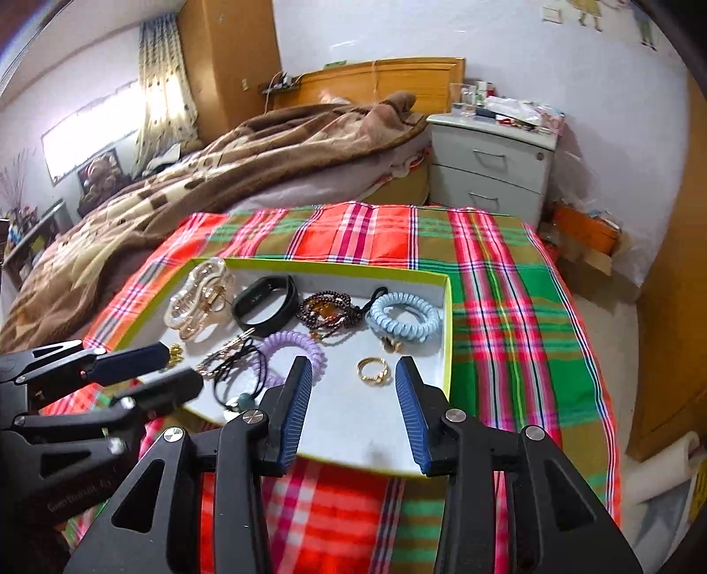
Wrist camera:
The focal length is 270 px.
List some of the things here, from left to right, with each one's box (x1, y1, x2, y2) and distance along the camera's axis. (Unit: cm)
white shallow box: [117, 258, 452, 476], 16.1 cm
black cord bracelet: [213, 338, 268, 412], 19.3 cm
black fitness band: [232, 276, 299, 338], 23.7 cm
purple coil hair tie: [249, 331, 326, 388], 20.8 cm
gold ring: [357, 357, 390, 386], 18.0 cm
light blue coil hair tie: [365, 292, 441, 344], 19.3 cm
gray drawer cabinet: [428, 114, 557, 227], 67.8 cm

